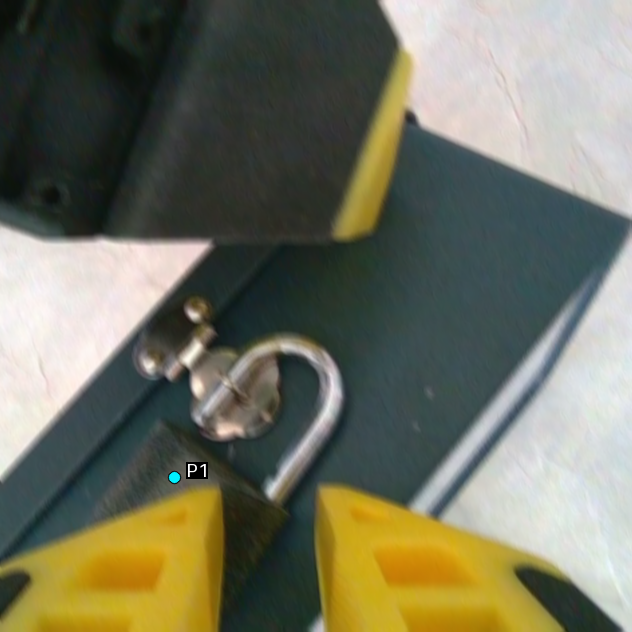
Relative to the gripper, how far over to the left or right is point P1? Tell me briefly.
Measured left/right from the fingertips, point P1 sits 19 mm to the left.
